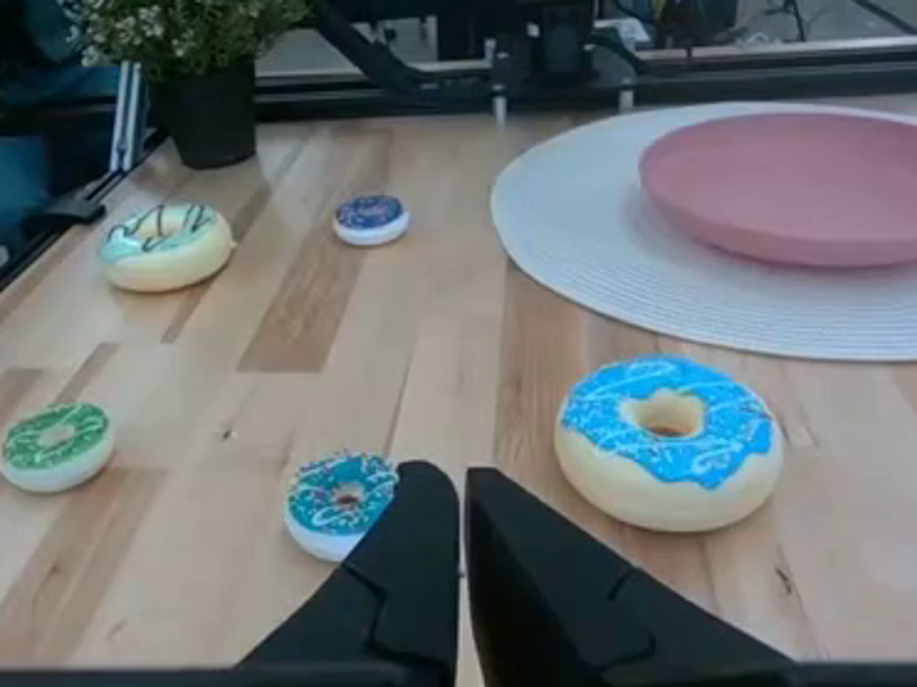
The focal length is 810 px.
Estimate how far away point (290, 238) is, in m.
0.532
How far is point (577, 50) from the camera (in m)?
0.685
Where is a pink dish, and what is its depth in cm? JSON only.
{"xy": [799, 189], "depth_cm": 49.2}
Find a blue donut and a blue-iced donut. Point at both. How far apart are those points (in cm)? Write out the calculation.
Blue donut: at (705, 455), depth: about 28.3 cm
Blue-iced donut: at (629, 455), depth: about 28.7 cm
Gap across the image: about 2.6 cm
Depth gap = 28.7 - 28.3 = 0.4 cm
Straight-line distance = sqrt(gap across the image^2 + depth gap^2) = sqrt(2.6^2 + 0.4^2) = 2.6 cm
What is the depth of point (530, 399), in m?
0.367
